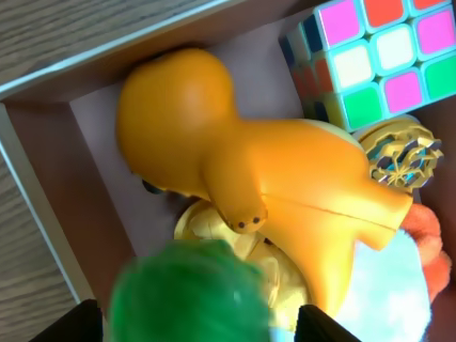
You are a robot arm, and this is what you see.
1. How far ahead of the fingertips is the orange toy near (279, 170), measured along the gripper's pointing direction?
Around 5 centimeters
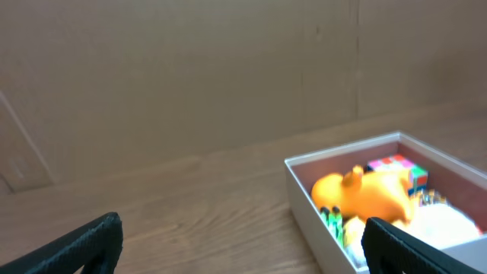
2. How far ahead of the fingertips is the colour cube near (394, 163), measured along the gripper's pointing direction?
Around 25 centimeters
